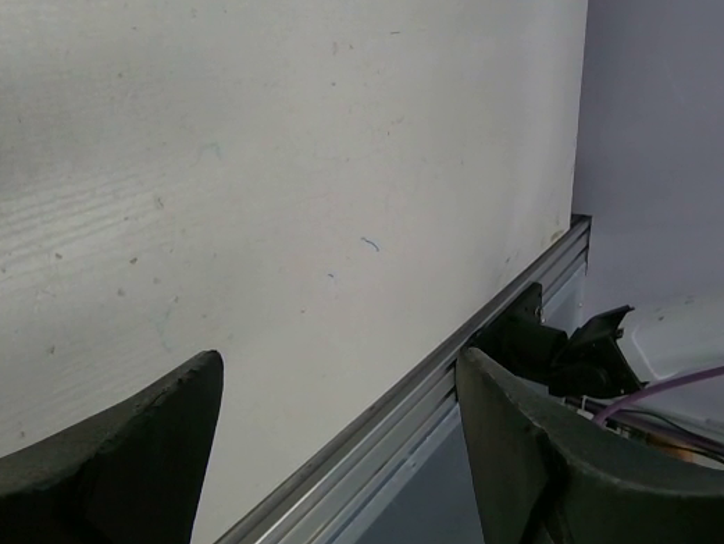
<question>Compute the depth of the surface at (538, 162) in camera coordinates. A rough figure will do. Write numbers in words.</question>
<answer>Twenty-four inches</answer>
<question>From the camera's viewpoint, is the surface at (127, 383) closer in than the surface at (421, 171)? True or false?</question>
<answer>True</answer>
<question>Find the depth of the surface at (18, 262). A rough figure will do. Write numbers in words.</question>
<answer>Eight inches</answer>
<question>If I'm looking through this camera, how far away is the surface at (582, 64)? A rough figure will do. Write numbers in words.</question>
<answer>Twenty-eight inches</answer>
<question>depth from camera for the surface at (716, 305)
A rough figure will do. Write numbers in words.</question>
<answer>Eighteen inches</answer>
<question>The surface at (421, 171) from the surface at (716, 305), distance? A rough figure will do. Write numbers in words.</question>
<answer>Eleven inches</answer>
<question>Report the point-to-point distance between the surface at (127, 383) and the surface at (18, 262). A rough figure will do. Write numbers in words.</question>
<answer>Three inches</answer>
